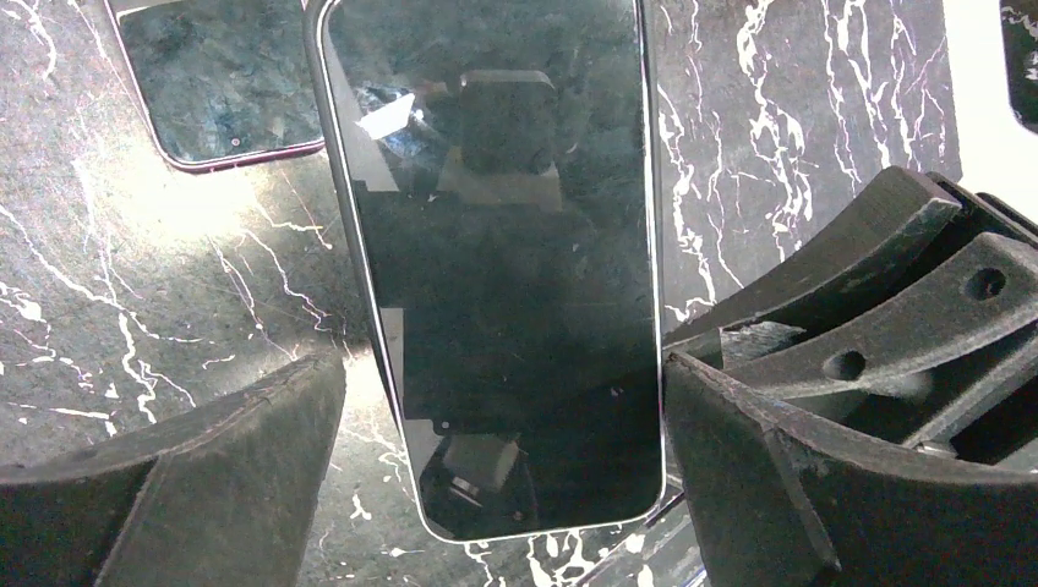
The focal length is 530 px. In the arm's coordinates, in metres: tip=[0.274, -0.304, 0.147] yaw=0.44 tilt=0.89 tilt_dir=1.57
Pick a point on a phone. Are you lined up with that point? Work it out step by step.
Phone: pixel (485, 104)
Where the gripper would land if it went straight down: (383, 311)
Error right in the image ≈ -0.018 m, ignoring height (the point only appears right of the landing spot because of the viewpoint)
Error up in the image ≈ 0.062 m
Image right, in the arm's axes = (cos(yaw), sin(yaw)) = (cos(0.44), sin(0.44)) = (0.905, 0.426)
Image up, in the arm's axes = (-sin(yaw), cos(yaw)) = (-0.426, 0.905)
Move = error right * image right + error up * image up = -0.018 * (0.905, 0.426) + 0.062 * (-0.426, 0.905) = (-0.043, 0.048) m
Goal = tip + move = (0.274, -0.304) + (-0.043, 0.048) = (0.231, -0.256) m
Distance to move = sqrt((-0.043)^2 + 0.048^2) = 0.064 m
Lined up (within 0.02 m)? 0.064 >= 0.02, so no
